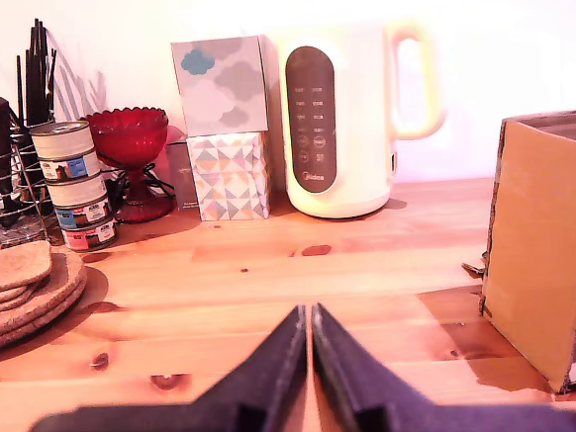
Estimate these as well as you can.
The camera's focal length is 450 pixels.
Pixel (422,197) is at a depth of 62.0 centimeters.
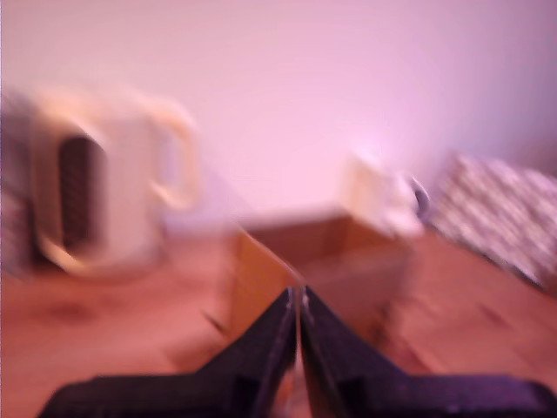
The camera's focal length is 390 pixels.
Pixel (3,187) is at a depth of 43.2 centimeters.
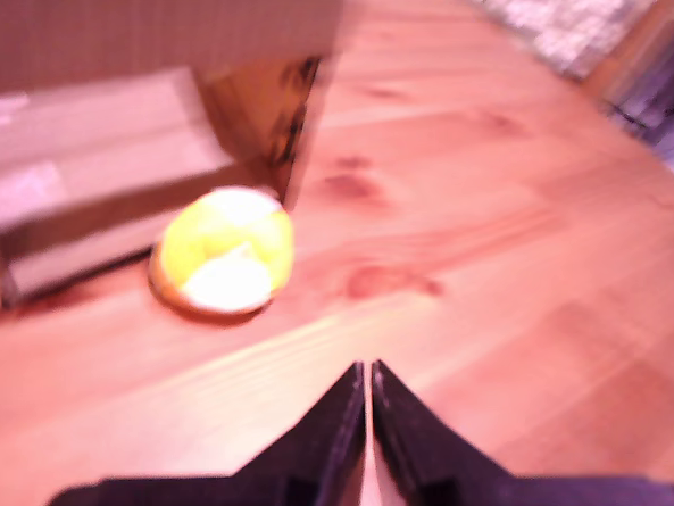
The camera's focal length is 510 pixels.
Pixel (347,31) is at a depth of 49.4 centimeters.
